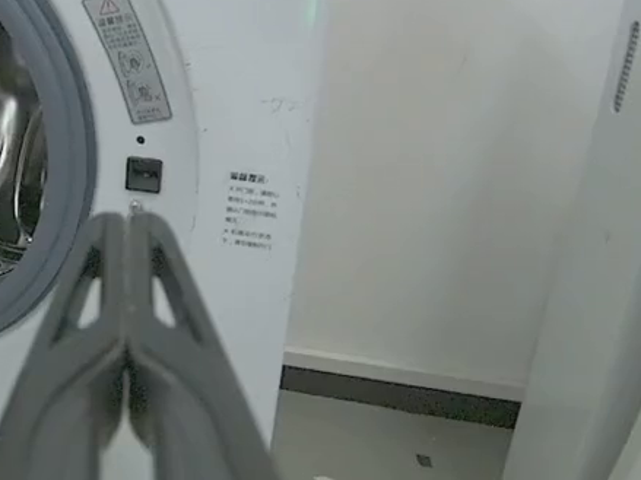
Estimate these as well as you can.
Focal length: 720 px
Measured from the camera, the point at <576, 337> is 77.8 cm away.
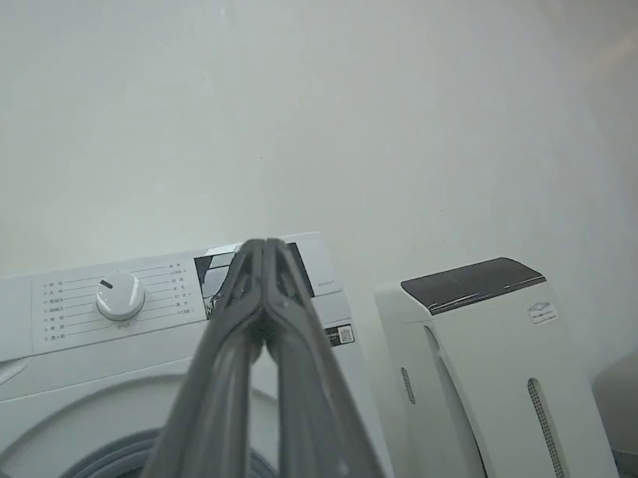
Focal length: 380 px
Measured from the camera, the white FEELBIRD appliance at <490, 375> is 80.1 cm away.
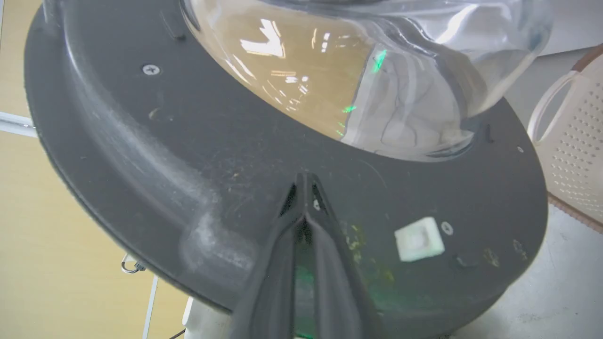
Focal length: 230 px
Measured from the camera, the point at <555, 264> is 37.0 cm away.
